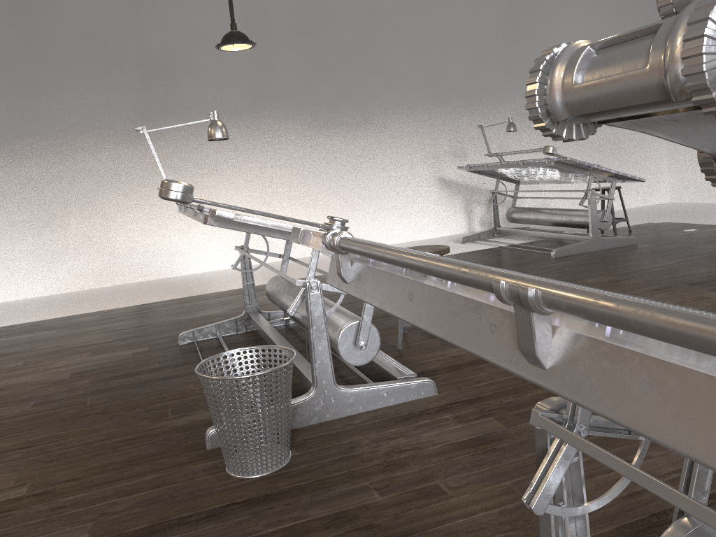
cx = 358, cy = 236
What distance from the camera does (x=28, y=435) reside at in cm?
269

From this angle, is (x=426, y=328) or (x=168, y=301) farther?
(x=168, y=301)

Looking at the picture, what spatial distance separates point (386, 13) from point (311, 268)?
19.9 ft

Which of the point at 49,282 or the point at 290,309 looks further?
the point at 49,282

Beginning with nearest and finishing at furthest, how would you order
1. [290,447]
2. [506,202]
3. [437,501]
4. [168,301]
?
[437,501], [290,447], [168,301], [506,202]

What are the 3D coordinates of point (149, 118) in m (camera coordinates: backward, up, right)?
(-6.95, 1.32, -2.33)

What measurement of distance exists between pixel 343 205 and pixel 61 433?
537 cm

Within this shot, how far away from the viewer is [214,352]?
3.72m

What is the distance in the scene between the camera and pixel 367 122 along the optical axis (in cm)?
781

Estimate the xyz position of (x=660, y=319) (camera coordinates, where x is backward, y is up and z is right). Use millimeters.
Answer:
(-274, -37, 134)

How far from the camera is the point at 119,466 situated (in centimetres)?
229

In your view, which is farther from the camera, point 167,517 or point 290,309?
point 290,309

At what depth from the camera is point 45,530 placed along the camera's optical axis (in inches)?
75.0

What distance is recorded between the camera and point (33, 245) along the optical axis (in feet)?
21.8

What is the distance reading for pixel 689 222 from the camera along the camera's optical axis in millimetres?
7105

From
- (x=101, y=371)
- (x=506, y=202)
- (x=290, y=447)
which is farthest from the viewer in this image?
(x=506, y=202)

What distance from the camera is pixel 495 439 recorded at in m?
2.19

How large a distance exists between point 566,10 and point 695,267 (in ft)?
17.3

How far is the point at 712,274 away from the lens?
4.39 metres

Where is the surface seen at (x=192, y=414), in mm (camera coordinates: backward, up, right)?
(-2732, -789, -730)

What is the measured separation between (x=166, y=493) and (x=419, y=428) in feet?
3.04

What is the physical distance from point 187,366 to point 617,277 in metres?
3.13

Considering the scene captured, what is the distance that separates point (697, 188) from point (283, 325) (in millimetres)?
7402
